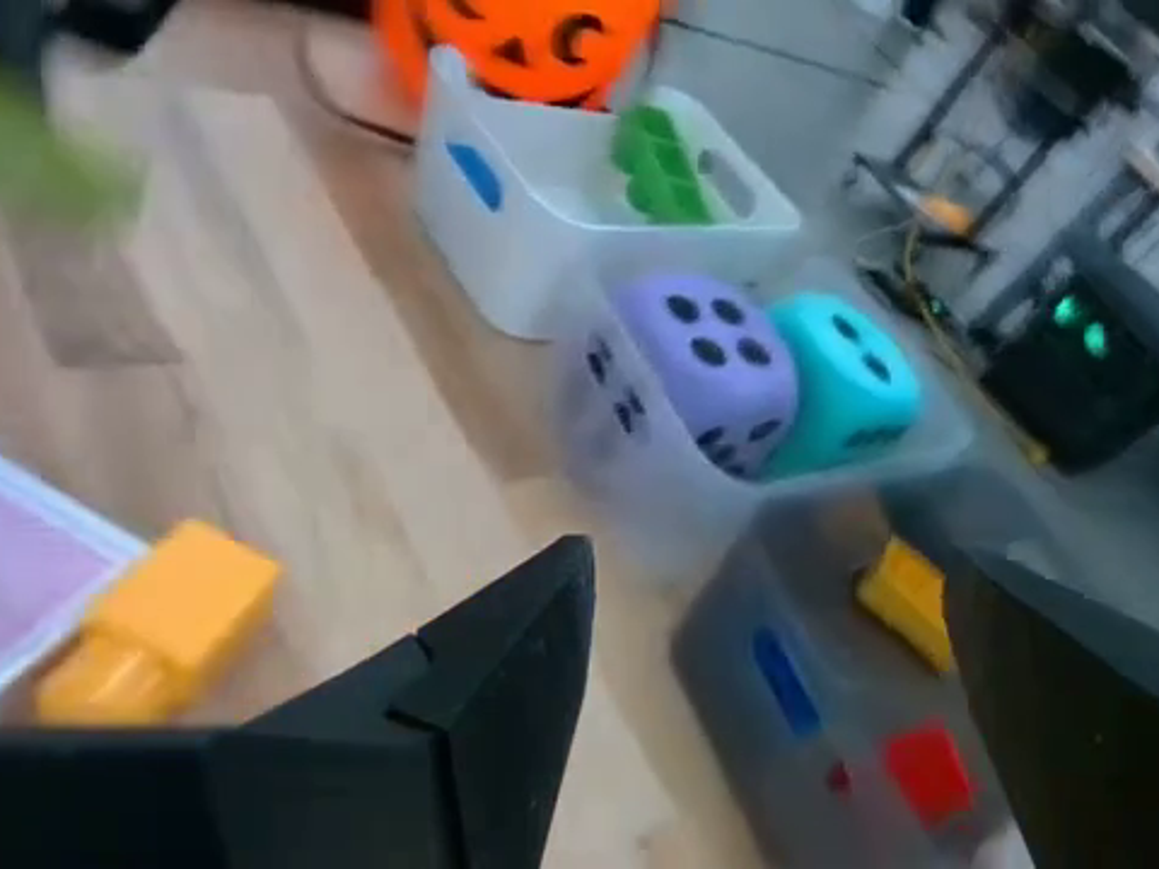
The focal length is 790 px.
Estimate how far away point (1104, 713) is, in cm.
7.1
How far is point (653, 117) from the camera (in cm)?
49.8
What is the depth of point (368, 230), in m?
0.400
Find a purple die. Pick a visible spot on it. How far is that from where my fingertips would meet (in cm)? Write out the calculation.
Where the fingertips would meet: at (775, 570), depth: about 10.9 cm
Purple die: at (706, 336), depth: about 33.4 cm
Ahead = object depth - fingertip depth = 33.4 - 10.9 = 22.5 cm
Right of the fingertips: about -0.7 cm
Down from the fingertips: about -6.1 cm
Total distance = sqrt(ahead^2 + right^2 + down^2) = sqrt(22.5^2 + (-0.7)^2 + (-6.1)^2) = 23.3 cm
